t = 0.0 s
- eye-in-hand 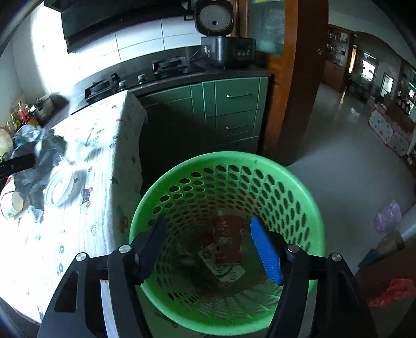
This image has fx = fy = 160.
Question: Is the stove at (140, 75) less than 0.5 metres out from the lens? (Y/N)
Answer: N

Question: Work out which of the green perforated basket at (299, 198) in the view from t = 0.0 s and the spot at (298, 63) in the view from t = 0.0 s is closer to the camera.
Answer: green perforated basket at (299, 198) in the view from t = 0.0 s

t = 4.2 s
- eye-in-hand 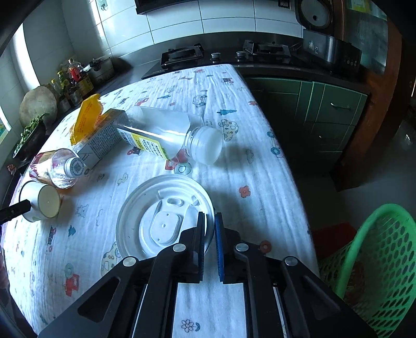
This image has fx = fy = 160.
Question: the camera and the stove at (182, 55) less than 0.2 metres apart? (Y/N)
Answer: N

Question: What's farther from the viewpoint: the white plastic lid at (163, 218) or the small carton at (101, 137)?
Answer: small carton

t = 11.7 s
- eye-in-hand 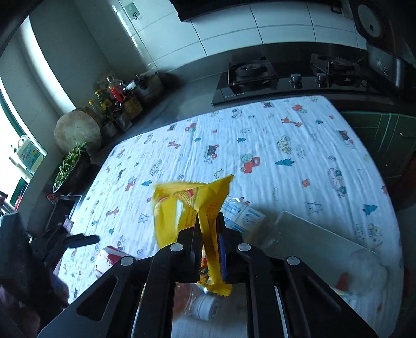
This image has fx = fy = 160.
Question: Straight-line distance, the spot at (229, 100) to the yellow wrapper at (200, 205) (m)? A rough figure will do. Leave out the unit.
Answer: 0.48

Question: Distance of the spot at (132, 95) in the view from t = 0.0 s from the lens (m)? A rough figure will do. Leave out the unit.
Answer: 0.56

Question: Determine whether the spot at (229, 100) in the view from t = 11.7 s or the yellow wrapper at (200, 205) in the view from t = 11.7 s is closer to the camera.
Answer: yellow wrapper at (200, 205) in the view from t = 11.7 s

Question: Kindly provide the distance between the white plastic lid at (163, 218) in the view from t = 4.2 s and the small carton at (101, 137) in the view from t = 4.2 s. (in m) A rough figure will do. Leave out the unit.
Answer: 0.17

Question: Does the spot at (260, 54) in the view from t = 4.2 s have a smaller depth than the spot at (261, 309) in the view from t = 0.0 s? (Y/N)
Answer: N

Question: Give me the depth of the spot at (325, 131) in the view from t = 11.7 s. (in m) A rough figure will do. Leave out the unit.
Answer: 0.25

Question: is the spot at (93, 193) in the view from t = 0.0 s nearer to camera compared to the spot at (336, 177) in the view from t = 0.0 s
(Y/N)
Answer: Y

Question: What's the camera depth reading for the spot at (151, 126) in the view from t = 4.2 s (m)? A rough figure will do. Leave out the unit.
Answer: 0.24

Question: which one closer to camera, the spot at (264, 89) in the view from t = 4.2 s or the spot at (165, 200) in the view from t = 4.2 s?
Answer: spot at (165, 200) in the view from t = 4.2 s

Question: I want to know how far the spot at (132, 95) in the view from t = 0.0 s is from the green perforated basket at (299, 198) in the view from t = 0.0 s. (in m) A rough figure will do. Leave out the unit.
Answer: 0.68

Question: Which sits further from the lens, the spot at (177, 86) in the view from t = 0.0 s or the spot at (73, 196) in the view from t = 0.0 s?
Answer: spot at (177, 86) in the view from t = 0.0 s

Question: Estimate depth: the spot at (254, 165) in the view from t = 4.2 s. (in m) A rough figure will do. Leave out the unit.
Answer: 0.17

